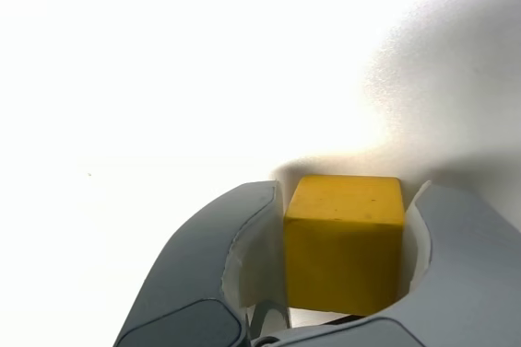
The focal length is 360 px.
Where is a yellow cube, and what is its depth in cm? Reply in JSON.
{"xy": [343, 219], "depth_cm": 11.7}
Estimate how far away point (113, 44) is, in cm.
14.6
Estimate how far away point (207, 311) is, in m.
0.07
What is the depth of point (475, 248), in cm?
7.6
